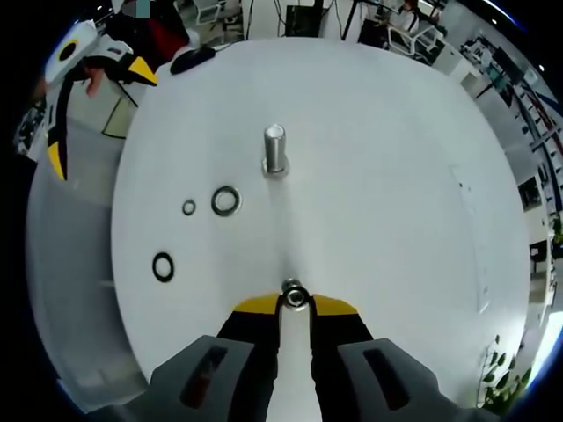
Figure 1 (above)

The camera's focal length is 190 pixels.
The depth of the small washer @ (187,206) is 19.7 centimetres.
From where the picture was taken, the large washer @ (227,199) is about 20.2 centimetres away.
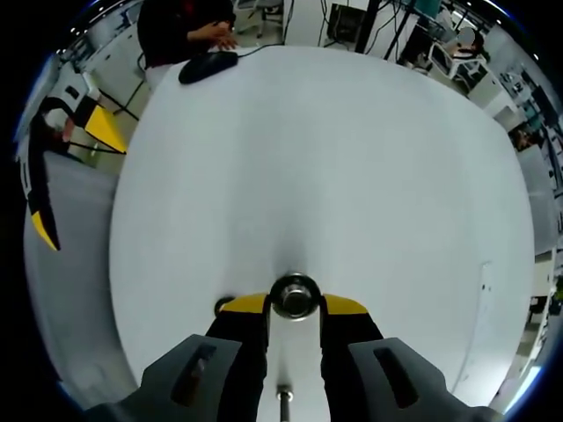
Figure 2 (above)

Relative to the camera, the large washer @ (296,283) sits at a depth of 12.4 centimetres.
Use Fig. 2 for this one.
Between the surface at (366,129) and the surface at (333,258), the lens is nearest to the surface at (333,258).
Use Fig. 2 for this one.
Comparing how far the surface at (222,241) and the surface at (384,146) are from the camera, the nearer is the surface at (222,241).
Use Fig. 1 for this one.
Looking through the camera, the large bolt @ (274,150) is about 16.7 centimetres away.
